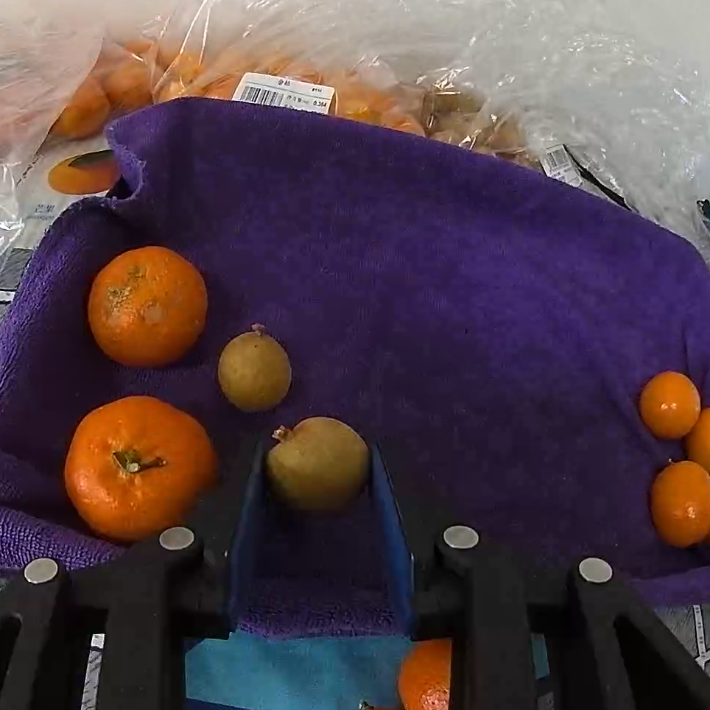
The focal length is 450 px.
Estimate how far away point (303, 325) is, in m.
0.17
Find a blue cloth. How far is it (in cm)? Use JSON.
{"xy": [293, 672], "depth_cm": 10.5}
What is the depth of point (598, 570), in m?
0.06
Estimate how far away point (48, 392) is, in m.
0.12
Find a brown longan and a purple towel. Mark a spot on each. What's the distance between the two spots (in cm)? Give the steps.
Brown longan: at (315, 465), depth ≈ 10.5 cm
Purple towel: at (434, 283), depth ≈ 19.3 cm
Gap in the image plane ≈ 7.5 cm
Depth gap = 19.3 - 10.5 = 8.8 cm
Distance = sqrt(gap in the image plane^2 + depth gap^2) = sqrt(7.5^2 + 8.8^2) = 11.6 cm
